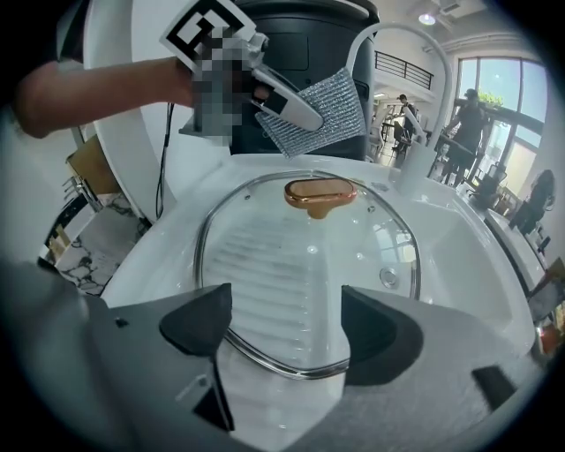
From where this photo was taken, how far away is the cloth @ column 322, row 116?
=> The depth is 13.6 cm.
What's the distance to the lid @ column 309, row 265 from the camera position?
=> Roughly 17.4 cm.
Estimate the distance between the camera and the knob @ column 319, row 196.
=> Depth: 11.3 cm.
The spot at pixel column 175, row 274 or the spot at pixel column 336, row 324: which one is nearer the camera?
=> The spot at pixel column 336, row 324 is in front.
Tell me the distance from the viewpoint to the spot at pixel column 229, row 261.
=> Its depth is about 17.0 cm.
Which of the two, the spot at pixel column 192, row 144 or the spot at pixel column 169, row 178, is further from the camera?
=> The spot at pixel column 192, row 144, by depth.
